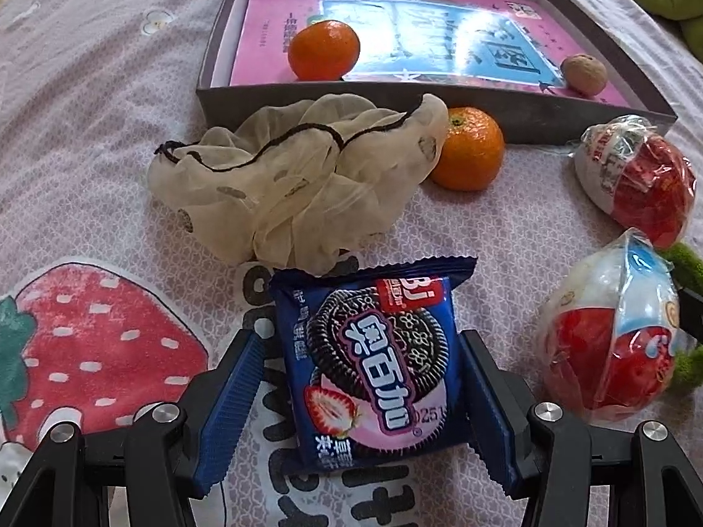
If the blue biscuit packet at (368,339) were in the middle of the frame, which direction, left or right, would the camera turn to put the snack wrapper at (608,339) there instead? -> right
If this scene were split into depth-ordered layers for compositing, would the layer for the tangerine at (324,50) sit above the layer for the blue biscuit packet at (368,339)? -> no
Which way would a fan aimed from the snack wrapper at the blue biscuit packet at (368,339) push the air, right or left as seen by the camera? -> left
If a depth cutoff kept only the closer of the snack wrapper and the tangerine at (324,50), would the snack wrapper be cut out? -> no
